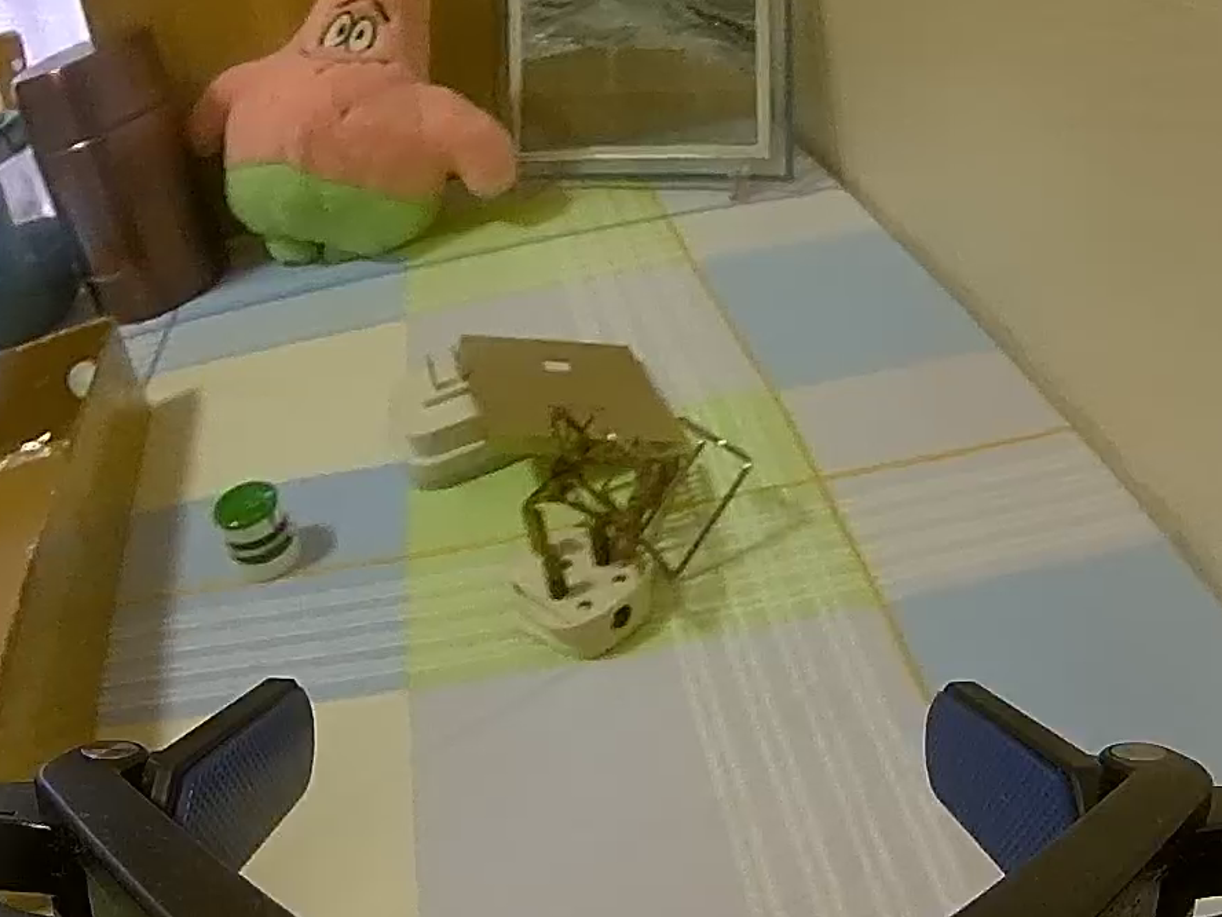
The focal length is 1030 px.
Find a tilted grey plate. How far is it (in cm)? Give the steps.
Pixel: (570, 383)
Endpoints: (475, 396), (663, 396)
Size in pixels = 663 - 475 = 188 px
Real size: about 8.9 cm
Distance = focal length * real size / size in pixels = 1030 * 8.9 / 188 = 48.8 cm
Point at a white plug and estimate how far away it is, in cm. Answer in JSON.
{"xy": [591, 603], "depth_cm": 36.0}
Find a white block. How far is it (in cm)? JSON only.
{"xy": [446, 438], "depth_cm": 45.2}
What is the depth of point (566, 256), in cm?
63.3
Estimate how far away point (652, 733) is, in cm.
33.2
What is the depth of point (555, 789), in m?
0.319
